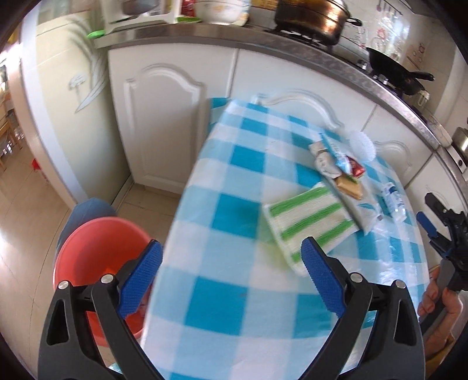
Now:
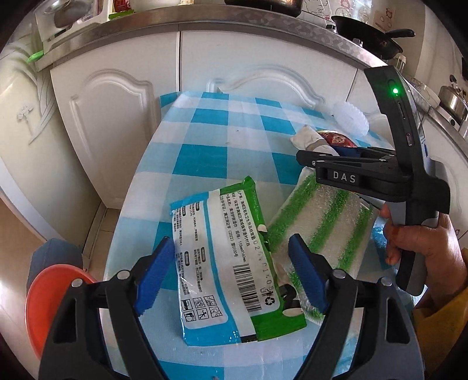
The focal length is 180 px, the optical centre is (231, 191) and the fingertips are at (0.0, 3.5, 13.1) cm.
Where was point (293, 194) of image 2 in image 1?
[306, 192]
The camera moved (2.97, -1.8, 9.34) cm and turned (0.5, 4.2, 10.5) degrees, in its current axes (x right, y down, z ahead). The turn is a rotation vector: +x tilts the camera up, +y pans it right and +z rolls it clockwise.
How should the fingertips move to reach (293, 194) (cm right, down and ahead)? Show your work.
Same point in image 1: (306, 192)
Lens distortion: too large to triangulate
Estimated depth ≈ 15.9 cm
Right of the camera ≈ 5.7 cm
Down from the camera ≈ 0.3 cm
From the fingertips = (right, down, depth) - fingertips = (5.7, 0.3, 15.9) - (0.0, 3.5, 13.1) = (5.7, -3.2, 2.8) cm
Between the fingers? no
